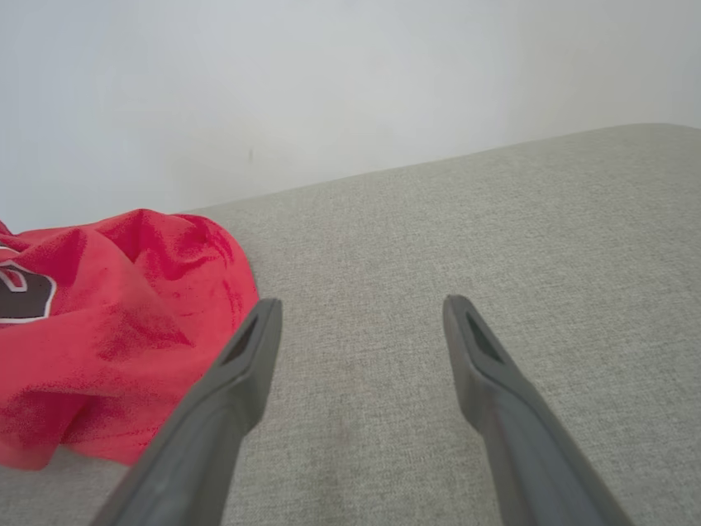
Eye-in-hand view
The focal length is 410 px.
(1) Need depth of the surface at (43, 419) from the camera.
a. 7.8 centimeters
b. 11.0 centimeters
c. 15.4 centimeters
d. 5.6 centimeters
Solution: c.
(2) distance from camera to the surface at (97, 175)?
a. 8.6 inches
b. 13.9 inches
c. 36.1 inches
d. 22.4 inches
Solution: d.
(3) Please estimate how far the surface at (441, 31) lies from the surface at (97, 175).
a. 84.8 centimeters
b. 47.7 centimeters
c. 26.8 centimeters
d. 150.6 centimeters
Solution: b.
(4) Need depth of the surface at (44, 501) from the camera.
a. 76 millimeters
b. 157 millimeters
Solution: b.
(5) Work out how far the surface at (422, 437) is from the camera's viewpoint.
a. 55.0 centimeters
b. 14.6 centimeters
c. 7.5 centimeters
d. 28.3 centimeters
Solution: b.
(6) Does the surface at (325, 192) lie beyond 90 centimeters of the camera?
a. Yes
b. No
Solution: b.
